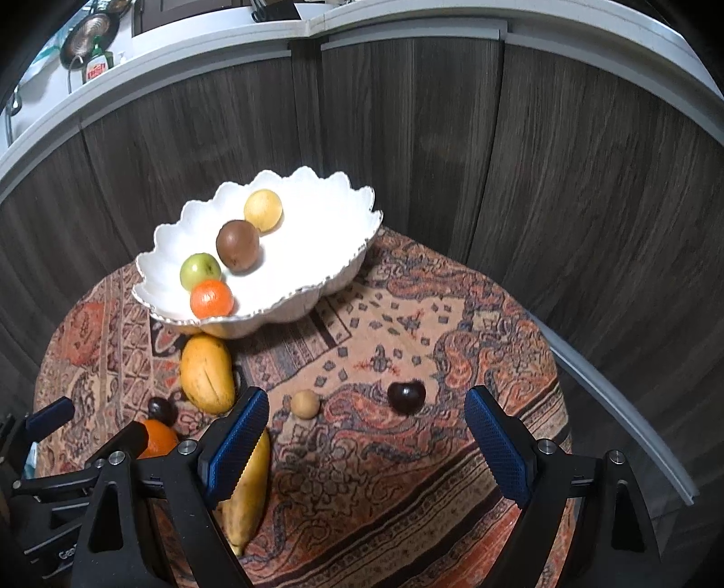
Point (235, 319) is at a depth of 18cm.
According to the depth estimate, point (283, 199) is 36cm from the camera.
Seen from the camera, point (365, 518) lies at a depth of 15cm.
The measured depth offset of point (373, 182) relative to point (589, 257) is 22cm.
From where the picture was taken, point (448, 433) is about 19cm away.
